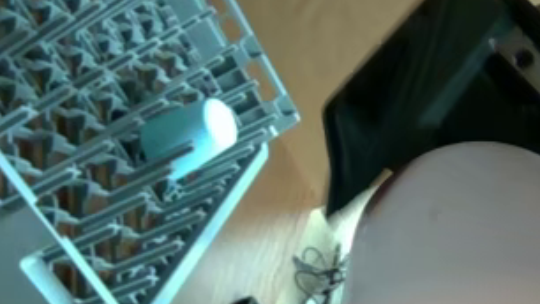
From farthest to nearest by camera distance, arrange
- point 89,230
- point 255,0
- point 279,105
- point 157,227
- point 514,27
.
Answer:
point 255,0
point 279,105
point 157,227
point 89,230
point 514,27

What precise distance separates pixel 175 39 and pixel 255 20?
0.601 feet

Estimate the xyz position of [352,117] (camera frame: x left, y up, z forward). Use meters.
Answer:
(-0.024, 0.010, 0.166)

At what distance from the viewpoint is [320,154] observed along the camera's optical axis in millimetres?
1015

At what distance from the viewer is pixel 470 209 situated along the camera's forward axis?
8.7 cm

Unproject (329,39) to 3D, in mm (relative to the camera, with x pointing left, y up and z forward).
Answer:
(-96, 175, 914)

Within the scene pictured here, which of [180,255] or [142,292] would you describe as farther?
[180,255]

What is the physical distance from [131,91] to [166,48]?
0.12m

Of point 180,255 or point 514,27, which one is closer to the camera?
point 514,27

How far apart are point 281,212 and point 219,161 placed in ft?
0.71

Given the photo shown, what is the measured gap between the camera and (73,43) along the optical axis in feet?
2.08

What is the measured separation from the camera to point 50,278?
0.43 m

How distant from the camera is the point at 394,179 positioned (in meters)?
0.13

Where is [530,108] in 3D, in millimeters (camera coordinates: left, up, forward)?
(-84, 14, 178)

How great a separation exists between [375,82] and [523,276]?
108 mm

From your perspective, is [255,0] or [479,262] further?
[255,0]

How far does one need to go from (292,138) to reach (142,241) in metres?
0.47

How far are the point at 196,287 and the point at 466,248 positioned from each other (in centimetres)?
61.9

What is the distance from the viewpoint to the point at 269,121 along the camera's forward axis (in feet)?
2.70

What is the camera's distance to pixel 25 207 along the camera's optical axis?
0.40 meters

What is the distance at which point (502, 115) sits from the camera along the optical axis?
0.601ft

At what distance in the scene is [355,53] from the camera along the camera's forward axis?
91.1 centimetres

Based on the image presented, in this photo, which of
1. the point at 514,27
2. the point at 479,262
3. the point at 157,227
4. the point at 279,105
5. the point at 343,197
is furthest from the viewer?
the point at 279,105
